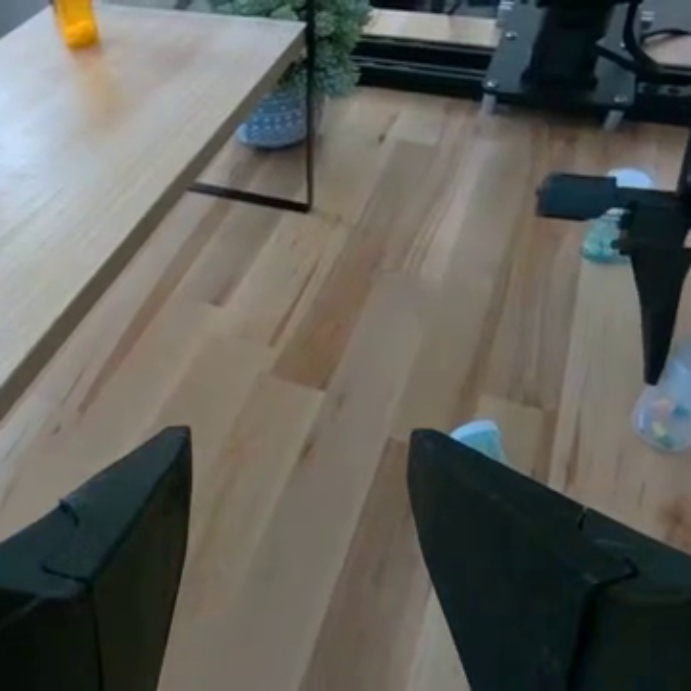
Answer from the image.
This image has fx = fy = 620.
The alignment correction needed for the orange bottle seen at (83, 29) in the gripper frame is 121 millimeters to the left and 113 millimeters up.
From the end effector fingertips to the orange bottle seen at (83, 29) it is 380 millimeters.
